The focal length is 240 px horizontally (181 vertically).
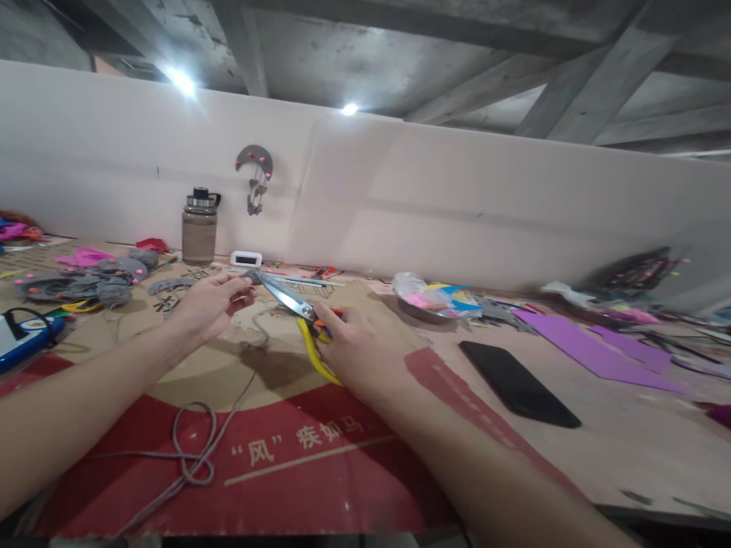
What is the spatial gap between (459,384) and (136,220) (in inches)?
33.12

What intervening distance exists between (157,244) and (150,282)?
256mm

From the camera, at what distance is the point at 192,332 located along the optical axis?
0.198 m

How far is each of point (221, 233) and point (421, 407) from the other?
629mm

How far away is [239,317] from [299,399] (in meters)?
0.192

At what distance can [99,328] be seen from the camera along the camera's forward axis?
0.233m

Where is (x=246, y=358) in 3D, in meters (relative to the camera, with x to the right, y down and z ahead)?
(-0.154, 0.152, 0.292)

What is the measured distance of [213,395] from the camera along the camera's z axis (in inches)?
8.77

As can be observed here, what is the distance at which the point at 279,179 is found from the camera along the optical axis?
534 mm

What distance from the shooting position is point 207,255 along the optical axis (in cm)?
54.4

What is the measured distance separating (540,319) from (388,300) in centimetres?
41.3

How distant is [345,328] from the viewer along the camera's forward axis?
26.9cm

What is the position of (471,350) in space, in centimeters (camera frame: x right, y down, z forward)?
(17.4, 18.5, 54.8)

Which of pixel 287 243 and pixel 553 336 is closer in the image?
pixel 287 243

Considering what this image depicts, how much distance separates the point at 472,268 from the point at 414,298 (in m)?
0.363

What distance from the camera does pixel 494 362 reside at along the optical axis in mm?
526

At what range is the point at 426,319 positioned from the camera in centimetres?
62.6

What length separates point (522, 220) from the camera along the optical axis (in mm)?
799

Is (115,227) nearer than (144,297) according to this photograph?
No

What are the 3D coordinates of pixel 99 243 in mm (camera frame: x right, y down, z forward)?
(-725, -116, 462)
